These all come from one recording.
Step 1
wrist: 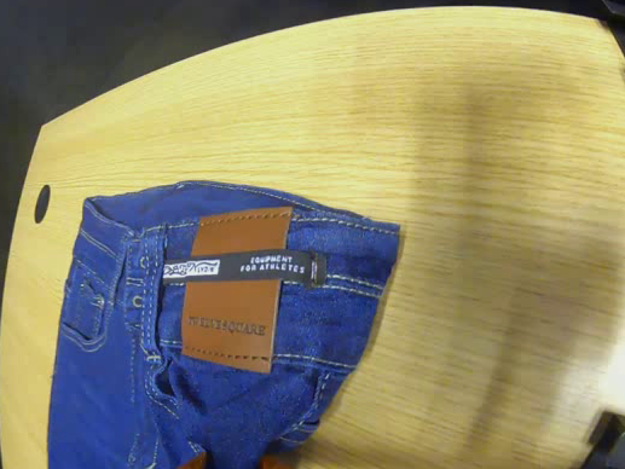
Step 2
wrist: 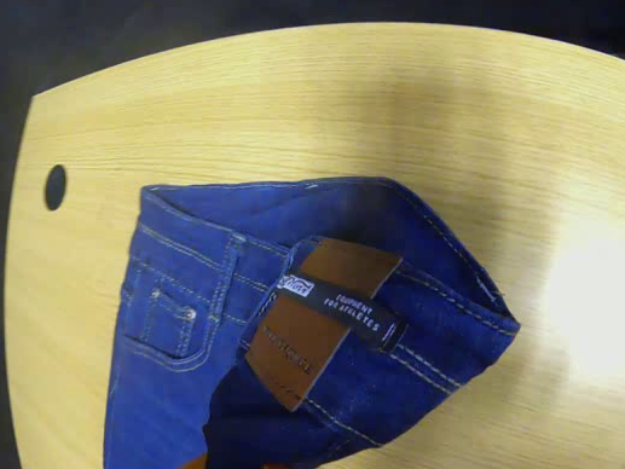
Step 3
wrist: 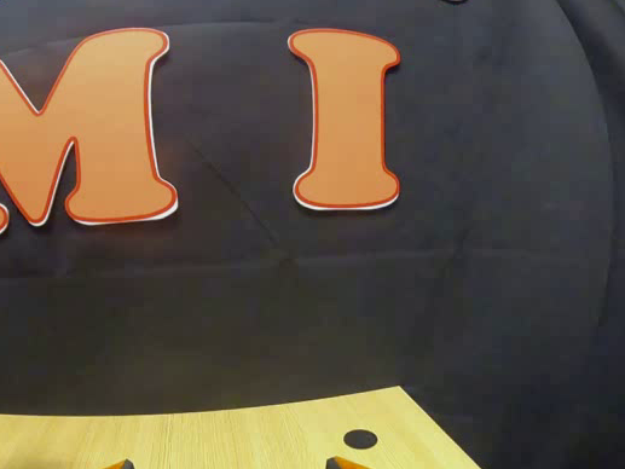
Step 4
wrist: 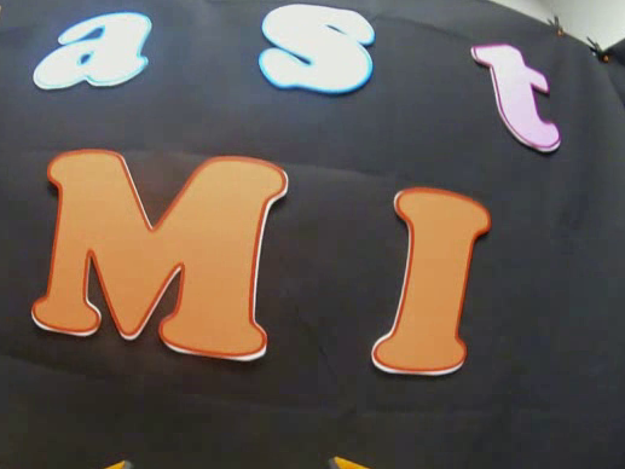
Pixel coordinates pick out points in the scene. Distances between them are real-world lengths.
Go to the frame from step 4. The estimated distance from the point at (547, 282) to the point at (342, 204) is 41.9 cm.
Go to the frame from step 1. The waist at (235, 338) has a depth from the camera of 14.6 cm.
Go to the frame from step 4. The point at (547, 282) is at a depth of 62.4 cm.
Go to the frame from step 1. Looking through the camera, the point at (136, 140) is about 29.3 cm away.
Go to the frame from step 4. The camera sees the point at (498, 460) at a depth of 58.9 cm.
